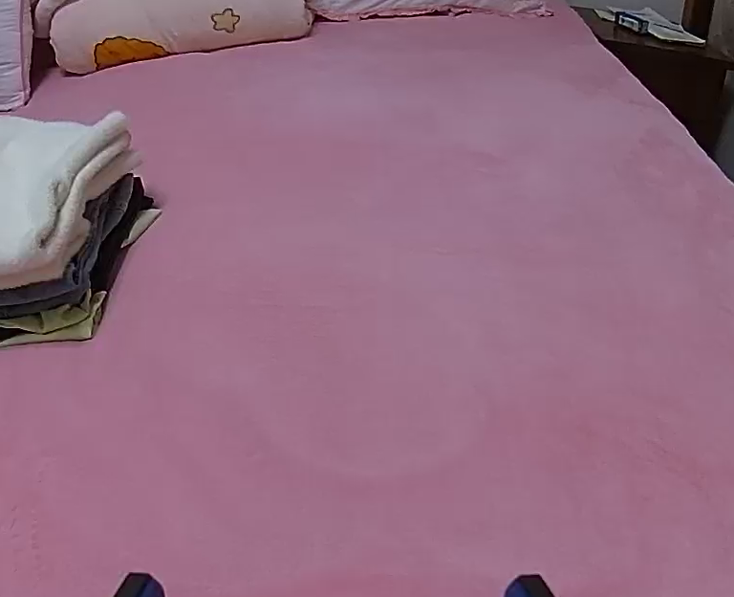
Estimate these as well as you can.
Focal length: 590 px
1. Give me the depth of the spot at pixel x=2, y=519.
I'd say 0.407 metres.
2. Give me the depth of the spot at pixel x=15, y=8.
I'd say 1.101 metres.
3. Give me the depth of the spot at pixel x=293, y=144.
I'd say 0.876 metres.
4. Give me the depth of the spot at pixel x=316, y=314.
I'd say 0.583 metres.
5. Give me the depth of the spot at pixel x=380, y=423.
I'd say 0.476 metres.
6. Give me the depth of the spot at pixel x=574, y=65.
I'd say 1.159 metres.
